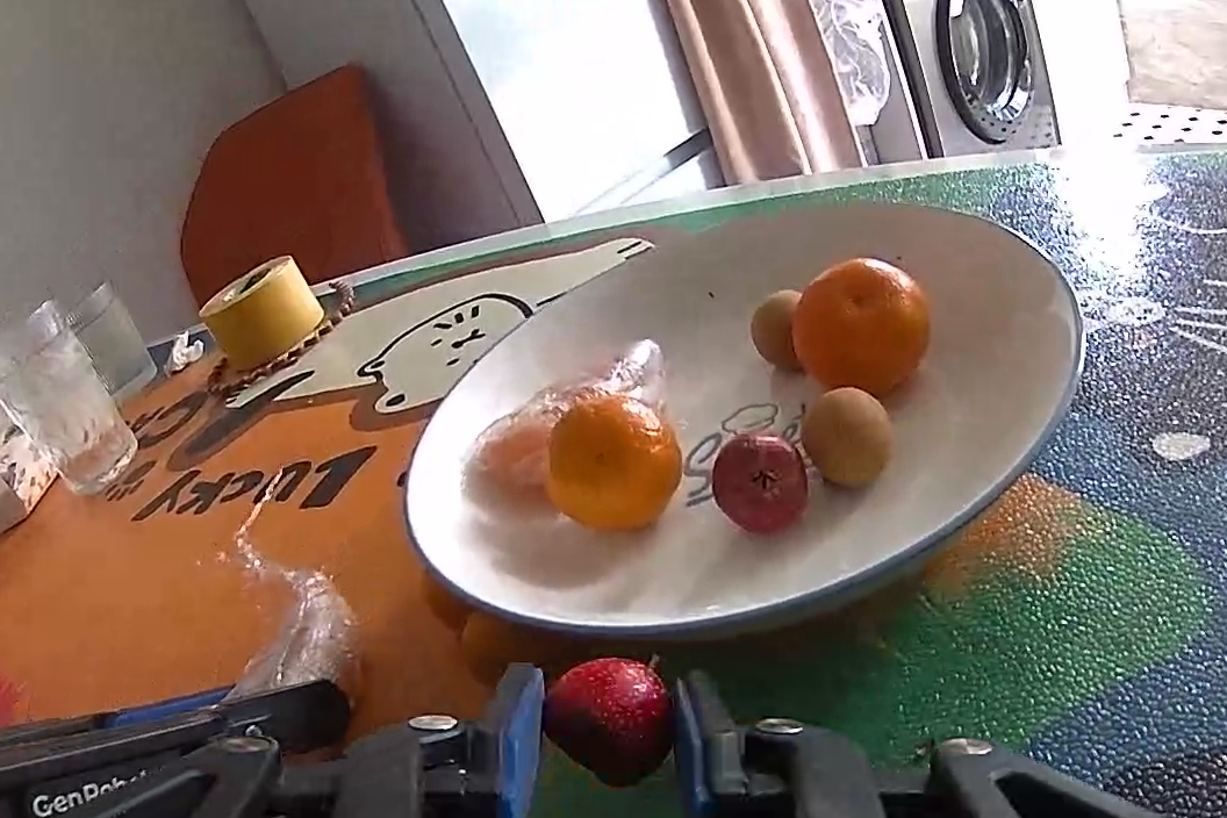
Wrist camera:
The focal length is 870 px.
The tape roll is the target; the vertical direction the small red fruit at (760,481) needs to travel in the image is up.
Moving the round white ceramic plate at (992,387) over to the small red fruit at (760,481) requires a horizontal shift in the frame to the left.
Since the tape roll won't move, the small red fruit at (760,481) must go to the left in the image to meet it.
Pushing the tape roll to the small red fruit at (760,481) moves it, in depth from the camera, closer
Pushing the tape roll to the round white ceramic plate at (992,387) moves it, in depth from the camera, closer
